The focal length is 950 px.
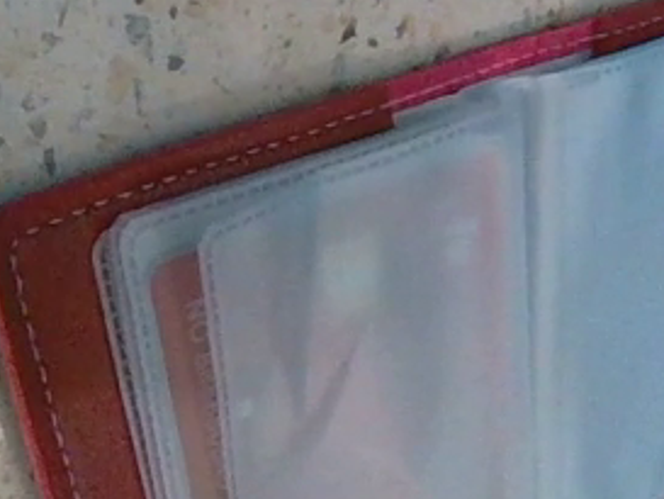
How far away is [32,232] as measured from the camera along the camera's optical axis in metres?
0.10

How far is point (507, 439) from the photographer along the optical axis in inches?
5.99

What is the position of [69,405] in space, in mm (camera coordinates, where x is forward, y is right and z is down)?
(107, -31, 18)

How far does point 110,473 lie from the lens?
113mm

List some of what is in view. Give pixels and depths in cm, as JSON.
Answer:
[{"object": "card holder", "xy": [431, 376], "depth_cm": 13.8}]

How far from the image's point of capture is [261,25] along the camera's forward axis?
119 millimetres

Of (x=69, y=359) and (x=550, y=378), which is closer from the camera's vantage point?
(x=69, y=359)

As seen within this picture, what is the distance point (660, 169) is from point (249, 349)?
0.271 ft

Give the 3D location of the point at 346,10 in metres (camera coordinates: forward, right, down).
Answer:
(0.127, 0.002, -0.031)

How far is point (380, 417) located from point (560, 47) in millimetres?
62

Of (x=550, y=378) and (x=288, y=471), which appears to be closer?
(x=288, y=471)

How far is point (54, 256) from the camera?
4.00 inches

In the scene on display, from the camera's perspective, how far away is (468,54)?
13.9 cm

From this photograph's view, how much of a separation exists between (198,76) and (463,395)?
62 millimetres

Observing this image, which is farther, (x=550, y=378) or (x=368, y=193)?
(x=550, y=378)

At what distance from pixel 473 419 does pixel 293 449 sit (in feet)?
0.11

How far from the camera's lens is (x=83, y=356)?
10.7 cm

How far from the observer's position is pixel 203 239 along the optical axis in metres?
0.11
